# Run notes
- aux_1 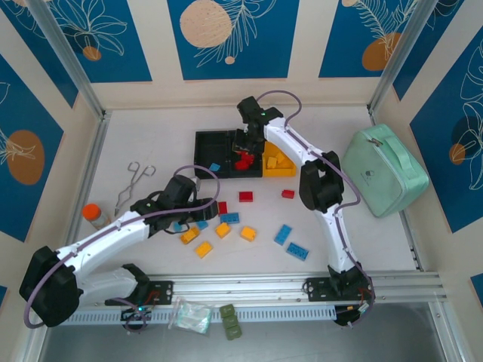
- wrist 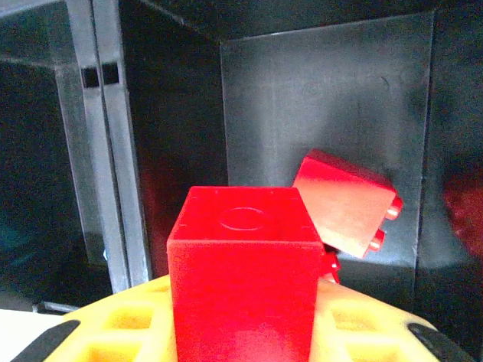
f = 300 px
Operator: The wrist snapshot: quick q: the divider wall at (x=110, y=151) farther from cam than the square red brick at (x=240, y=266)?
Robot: Yes
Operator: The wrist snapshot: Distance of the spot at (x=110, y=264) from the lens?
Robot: 11.3 cm
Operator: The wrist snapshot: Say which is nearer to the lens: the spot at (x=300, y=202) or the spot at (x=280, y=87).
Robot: The spot at (x=300, y=202)
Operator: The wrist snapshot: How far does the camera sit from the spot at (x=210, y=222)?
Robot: 6.5 cm
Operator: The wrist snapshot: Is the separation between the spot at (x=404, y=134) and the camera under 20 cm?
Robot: Yes
